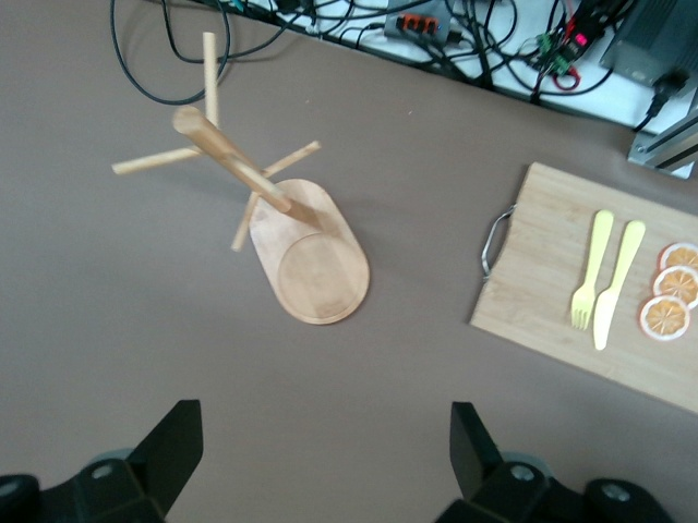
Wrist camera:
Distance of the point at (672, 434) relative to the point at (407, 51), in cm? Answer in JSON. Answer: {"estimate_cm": 63.6}
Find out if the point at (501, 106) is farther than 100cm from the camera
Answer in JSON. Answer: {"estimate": false}
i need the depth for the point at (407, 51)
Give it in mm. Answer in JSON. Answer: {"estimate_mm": 632}
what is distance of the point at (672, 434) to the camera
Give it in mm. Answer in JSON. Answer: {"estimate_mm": 535}
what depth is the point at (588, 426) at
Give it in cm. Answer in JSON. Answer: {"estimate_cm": 54.7}
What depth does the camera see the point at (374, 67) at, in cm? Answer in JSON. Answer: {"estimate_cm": 62.9}
